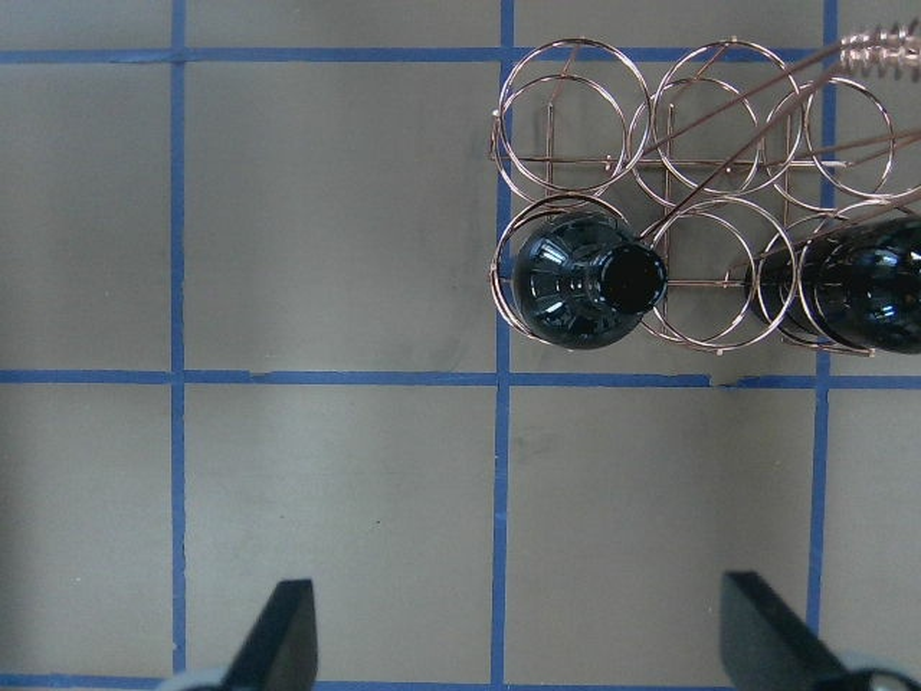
- From the camera, how far is the bottle seen at column 586, row 281?
A) 25.7 centimetres
B) 100.8 centimetres
C) 199.7 centimetres
D) 50.9 centimetres
- A
- How far left or right of the fingertips is the bottle seen at column 586, row 281?
A) 3.5 centimetres to the right
B) 3.5 centimetres to the left
- A
- Say whether I should move up or down, in my camera's view, to point at the bottle seen at column 586, row 281.
A) down
B) up
- B
